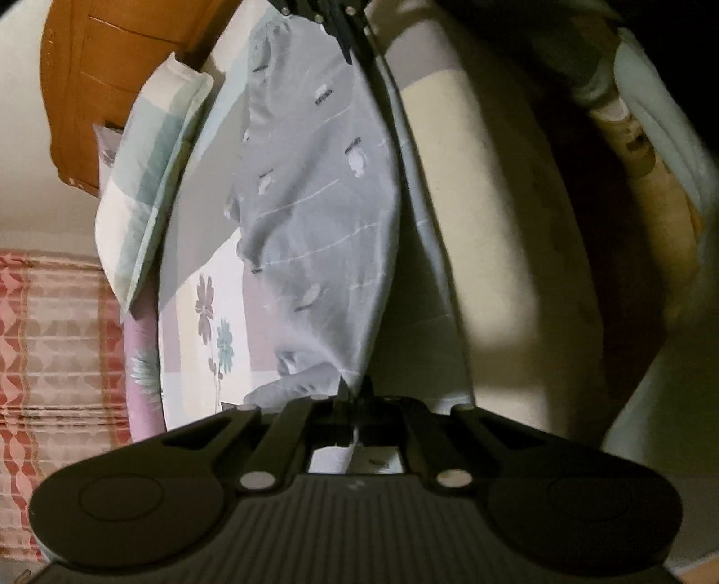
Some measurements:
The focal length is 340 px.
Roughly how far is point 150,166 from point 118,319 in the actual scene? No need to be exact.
1981 mm
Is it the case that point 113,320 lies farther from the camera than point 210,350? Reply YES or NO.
YES
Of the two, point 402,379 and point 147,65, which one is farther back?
point 147,65
